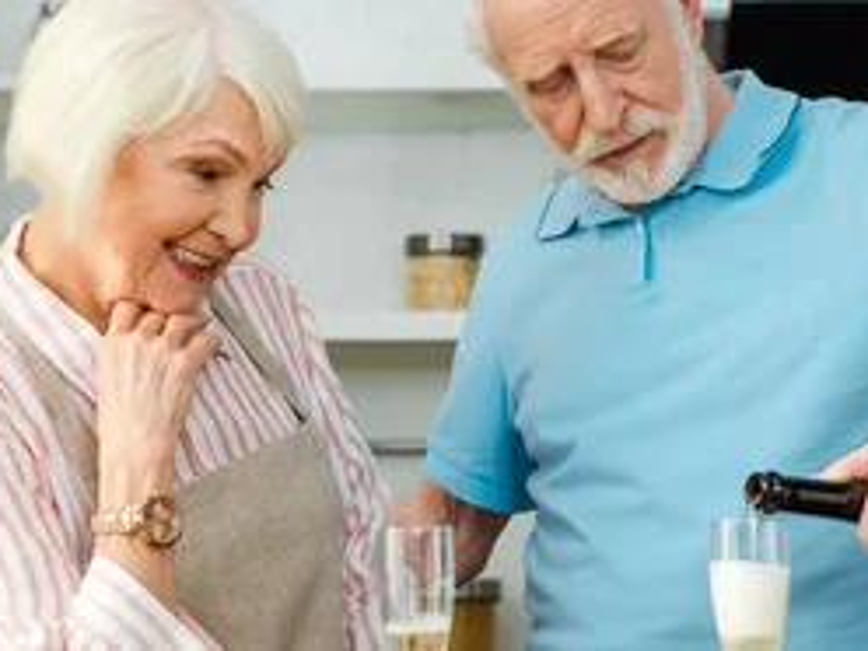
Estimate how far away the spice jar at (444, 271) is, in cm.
500.8
